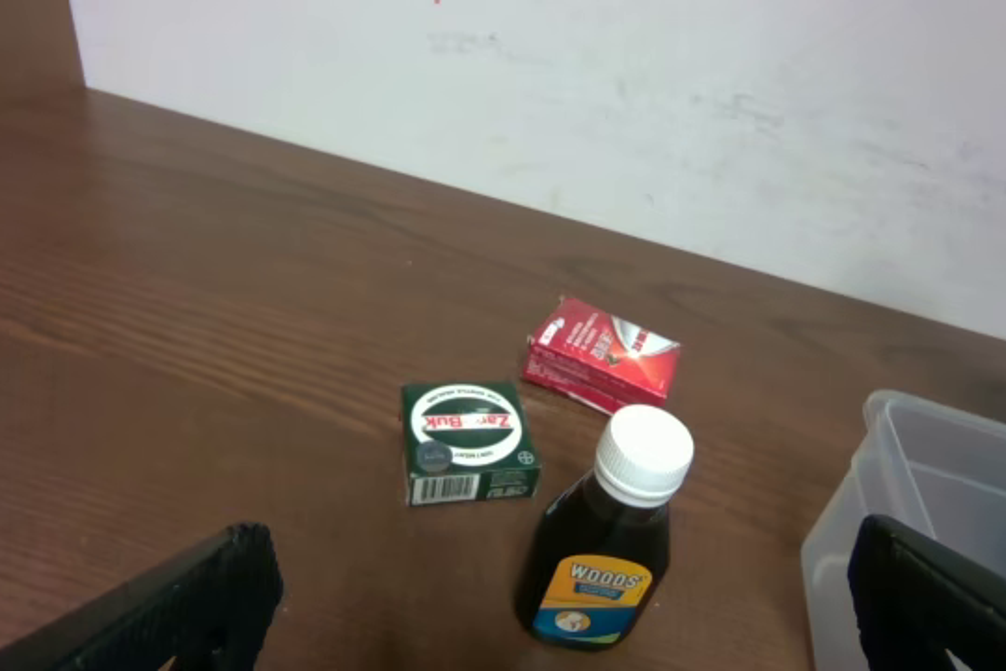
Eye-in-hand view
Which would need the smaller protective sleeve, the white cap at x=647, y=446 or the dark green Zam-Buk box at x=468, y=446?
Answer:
The white cap.
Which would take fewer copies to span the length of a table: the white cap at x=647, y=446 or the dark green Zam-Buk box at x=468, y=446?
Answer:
The dark green Zam-Buk box.
